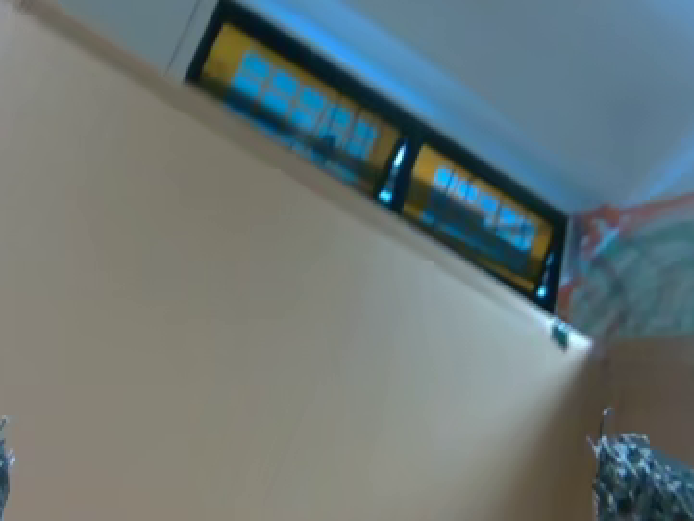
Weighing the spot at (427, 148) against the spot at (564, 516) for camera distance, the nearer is the spot at (564, 516).
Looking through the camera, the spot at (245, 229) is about 799 mm away.
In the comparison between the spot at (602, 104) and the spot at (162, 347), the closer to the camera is the spot at (162, 347).
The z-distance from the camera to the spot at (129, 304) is 695 mm.
